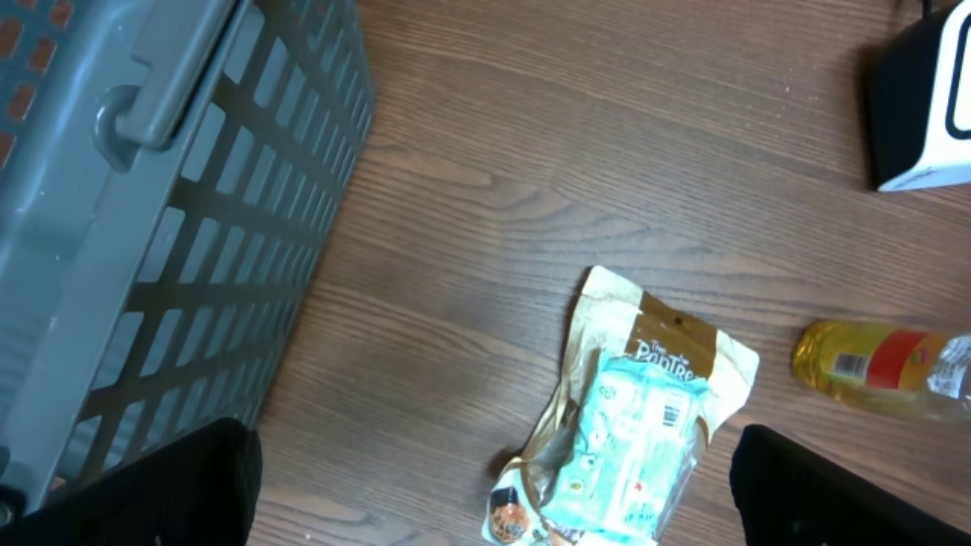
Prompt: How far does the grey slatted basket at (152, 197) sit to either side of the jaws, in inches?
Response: left: 3.8 inches

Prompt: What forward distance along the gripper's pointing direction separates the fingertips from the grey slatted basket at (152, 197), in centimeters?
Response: 6.5 centimeters

